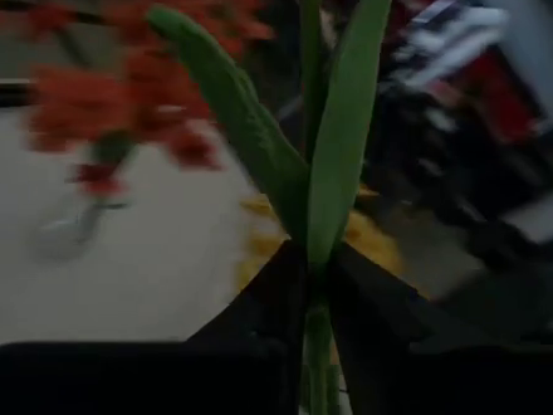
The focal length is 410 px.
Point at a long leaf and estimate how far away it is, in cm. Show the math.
Pixel: (352, 79)
Edge pixels: (324, 109), (370, 118)
Span in the image = √((370 − 324)² + (118 − 109)²) = 47 px
Real span ≈ 1.2 cm
Distance from the camera = focal length × real span / span in the image = 410 × 1.2 / 47 = 10.5 cm
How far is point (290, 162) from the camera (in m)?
0.103
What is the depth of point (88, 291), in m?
0.427
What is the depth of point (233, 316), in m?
0.066
